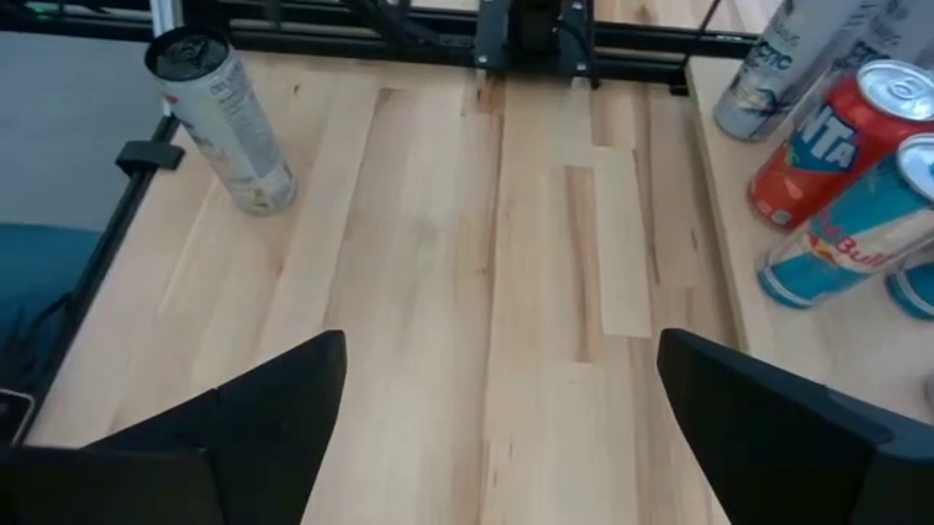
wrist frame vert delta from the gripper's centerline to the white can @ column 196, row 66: up by 6.9 cm
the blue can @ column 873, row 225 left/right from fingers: right by 22.6 cm
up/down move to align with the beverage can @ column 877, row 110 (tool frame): up by 4.3 cm
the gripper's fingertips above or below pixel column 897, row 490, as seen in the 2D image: above
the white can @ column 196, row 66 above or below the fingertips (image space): above
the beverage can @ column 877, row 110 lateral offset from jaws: right by 24.6 cm
